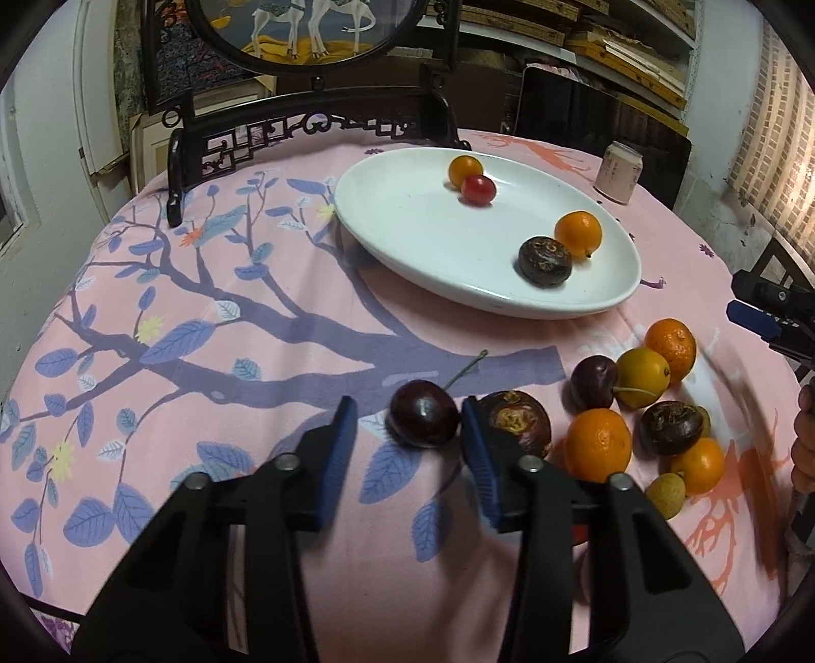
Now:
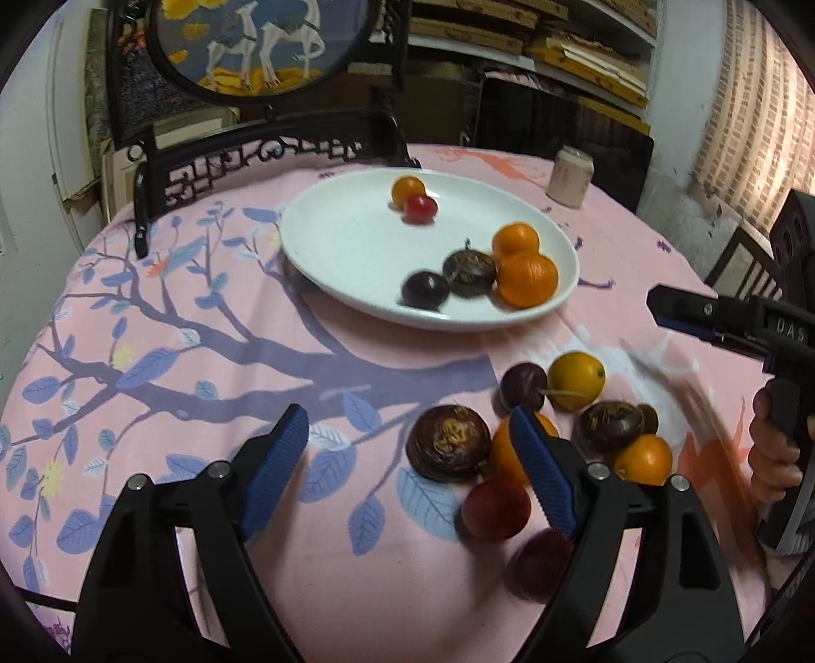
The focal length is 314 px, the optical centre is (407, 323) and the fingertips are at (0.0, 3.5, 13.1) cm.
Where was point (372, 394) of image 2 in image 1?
[439, 381]
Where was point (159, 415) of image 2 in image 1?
[189, 396]
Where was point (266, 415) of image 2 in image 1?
[321, 402]
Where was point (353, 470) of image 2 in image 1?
[419, 467]
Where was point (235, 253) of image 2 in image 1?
[280, 223]
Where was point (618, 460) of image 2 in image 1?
[677, 462]
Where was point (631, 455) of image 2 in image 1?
[691, 457]
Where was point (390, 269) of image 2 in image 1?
[453, 249]
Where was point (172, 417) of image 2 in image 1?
[205, 399]
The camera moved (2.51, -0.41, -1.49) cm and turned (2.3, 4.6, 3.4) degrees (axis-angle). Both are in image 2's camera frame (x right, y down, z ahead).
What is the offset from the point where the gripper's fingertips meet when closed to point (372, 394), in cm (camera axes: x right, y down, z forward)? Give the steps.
Match in image 1: (439, 381)
Lens distortion: small
Corrected for the turn = (439, 381) rotated by (-2.3, -4.6, -3.4) degrees = (418, 393)
Shift in x = 418 - 372 = 46 px
Pixels from centre = 418 - 407 = 11 px
Depth = (focal length · move right - pixels from centre · move ahead) / shift = (314 · 2.51 - 11 · (-1.49)) / 46 = (788.14 - (-16.39)) / 46 = 804.53 / 46 = 17.5 cm
Right of the camera = (x - centre x) · depth / focal length = (372 - 407) · 17.5 / 314 = -2.0 cm
Down from the camera = (y - centre y) · depth / focal length = (394 - 323) · 17.5 / 314 = 4.0 cm
From the fingertips = (right, down, depth) - fingertips = (-2.0, 4.0, 17.5) - (0.0, 3.5, 13.1) = (-2.0, 0.5, 4.4) cm
Between the fingers? no
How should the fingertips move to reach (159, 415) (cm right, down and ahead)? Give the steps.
Match in image 1: (189, 396)
Lens distortion: too large to triangulate
Estimated depth ≈ 13.7 cm
Right of the camera ≈ -14.8 cm
Down from the camera ≈ 5.5 cm
From the fingertips = (right, down, depth) - fingertips = (-14.8, 5.5, 13.7) - (0.0, 3.5, 13.1) = (-14.8, 2.0, 0.6) cm
Between the fingers? no
